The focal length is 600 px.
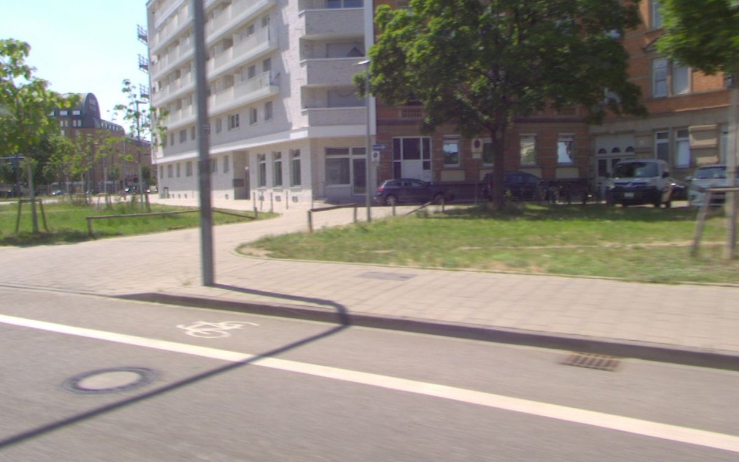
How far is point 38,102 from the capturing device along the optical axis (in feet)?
59.7

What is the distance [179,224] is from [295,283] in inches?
522

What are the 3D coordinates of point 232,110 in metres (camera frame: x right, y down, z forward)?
(-10.53, -8.90, 45.61)

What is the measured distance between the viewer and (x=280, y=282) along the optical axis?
904 centimetres

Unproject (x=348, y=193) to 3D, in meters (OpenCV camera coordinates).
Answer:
(-1.27, -2.20, 36.33)

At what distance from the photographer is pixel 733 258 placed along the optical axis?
8692 millimetres

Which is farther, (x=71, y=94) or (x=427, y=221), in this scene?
(x=71, y=94)

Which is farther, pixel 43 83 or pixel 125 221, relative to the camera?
pixel 125 221

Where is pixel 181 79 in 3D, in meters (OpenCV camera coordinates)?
(-17.40, -13.49, 54.85)

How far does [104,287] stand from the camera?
9.76 metres

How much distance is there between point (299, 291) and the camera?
8.29m

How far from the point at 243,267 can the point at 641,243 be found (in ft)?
25.4

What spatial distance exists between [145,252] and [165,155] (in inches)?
2130

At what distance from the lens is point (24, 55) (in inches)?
723

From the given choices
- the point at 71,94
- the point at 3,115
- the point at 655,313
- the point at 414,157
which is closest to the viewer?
the point at 655,313

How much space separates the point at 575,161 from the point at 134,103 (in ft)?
83.1

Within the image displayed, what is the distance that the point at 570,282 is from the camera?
26.9 feet

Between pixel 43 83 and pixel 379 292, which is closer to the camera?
pixel 379 292

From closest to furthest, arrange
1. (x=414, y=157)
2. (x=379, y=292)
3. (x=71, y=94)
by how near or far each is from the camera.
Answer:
1. (x=379, y=292)
2. (x=71, y=94)
3. (x=414, y=157)

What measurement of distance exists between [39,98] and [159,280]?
12.7 meters

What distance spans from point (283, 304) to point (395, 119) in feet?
93.1

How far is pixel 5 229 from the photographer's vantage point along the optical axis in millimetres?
20950

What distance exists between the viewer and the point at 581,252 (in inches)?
430
